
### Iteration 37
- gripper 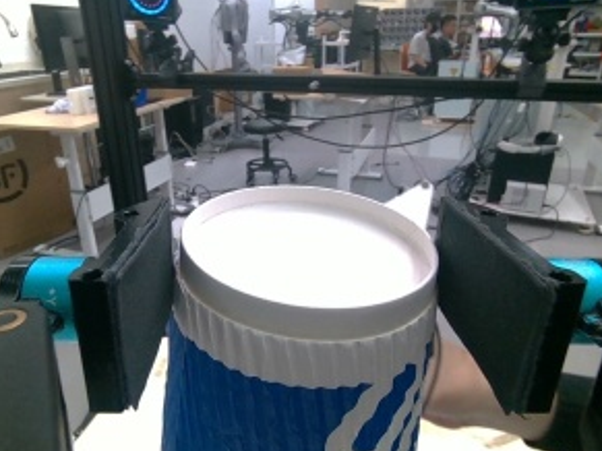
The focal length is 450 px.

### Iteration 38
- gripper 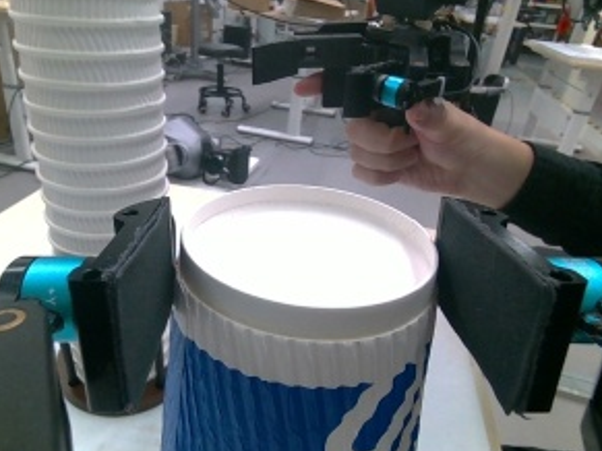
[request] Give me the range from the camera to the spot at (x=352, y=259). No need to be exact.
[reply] 10 cm

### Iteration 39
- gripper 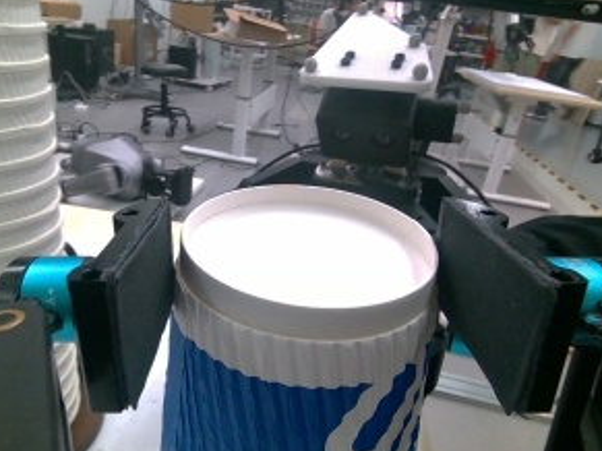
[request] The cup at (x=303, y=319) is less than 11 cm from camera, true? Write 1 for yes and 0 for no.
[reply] 1

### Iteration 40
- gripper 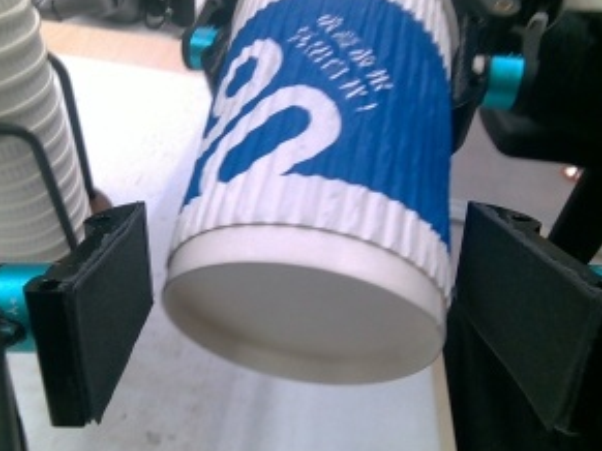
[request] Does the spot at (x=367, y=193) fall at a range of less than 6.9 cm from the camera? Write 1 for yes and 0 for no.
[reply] 0
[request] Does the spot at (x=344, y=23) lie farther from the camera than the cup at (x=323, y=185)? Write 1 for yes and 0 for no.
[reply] 1
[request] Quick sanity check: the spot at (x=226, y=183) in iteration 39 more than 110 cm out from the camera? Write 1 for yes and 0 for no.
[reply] 1
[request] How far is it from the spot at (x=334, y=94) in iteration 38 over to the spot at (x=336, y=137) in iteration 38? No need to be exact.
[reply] 275 cm
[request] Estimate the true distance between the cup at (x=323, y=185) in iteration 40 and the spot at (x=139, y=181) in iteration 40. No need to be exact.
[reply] 32 cm
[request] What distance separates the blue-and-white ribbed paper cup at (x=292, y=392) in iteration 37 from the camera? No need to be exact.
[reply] 8 cm
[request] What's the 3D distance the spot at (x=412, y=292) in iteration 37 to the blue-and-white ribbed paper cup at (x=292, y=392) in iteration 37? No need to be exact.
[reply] 3 cm
